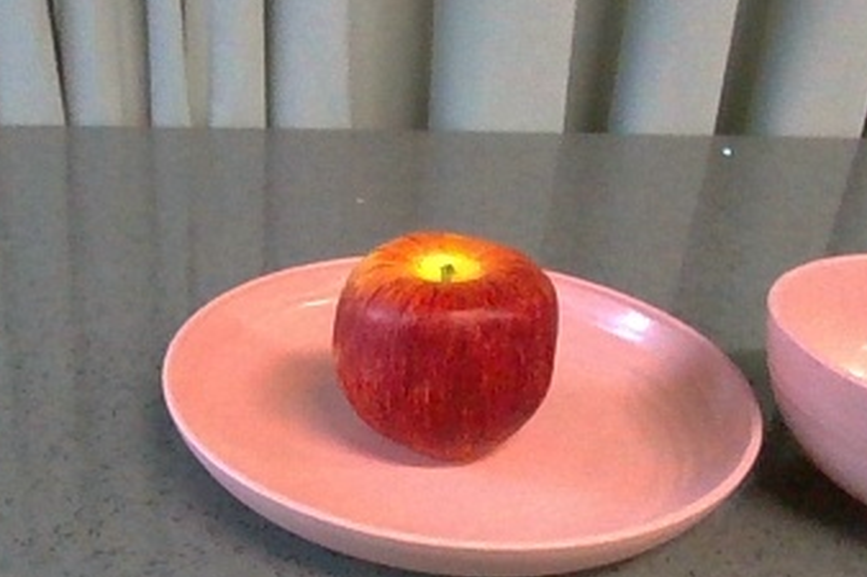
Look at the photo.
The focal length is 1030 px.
Hit the plate at (645,429) from its right side, as seen in the image: would it move toward the picture's middle?
=> yes
In a left-right mirrored copy of this photo, which side shows the plate at (645,429), left or right?
=> left
